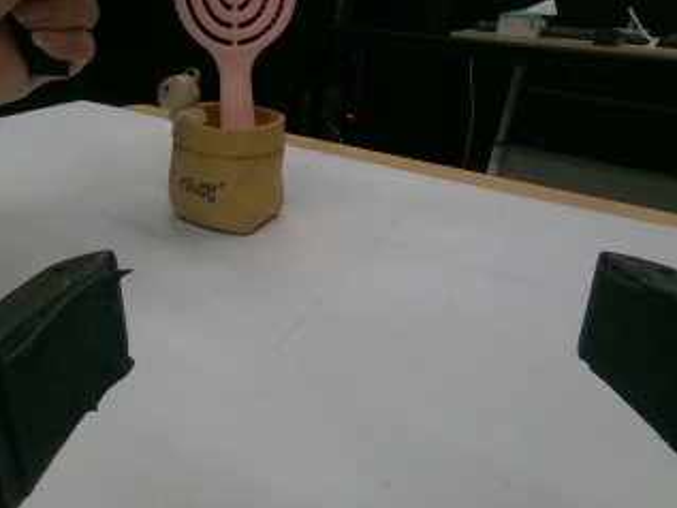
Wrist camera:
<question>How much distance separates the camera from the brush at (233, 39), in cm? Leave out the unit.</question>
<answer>28.1</answer>
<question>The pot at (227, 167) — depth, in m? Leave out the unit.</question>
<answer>0.302</answer>
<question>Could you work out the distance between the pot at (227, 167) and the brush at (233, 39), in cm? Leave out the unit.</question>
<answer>7.8</answer>
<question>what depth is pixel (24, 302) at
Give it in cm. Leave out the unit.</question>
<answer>6.6</answer>
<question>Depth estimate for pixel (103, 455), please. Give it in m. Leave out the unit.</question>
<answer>0.170</answer>
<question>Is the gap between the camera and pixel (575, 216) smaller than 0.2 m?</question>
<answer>No</answer>
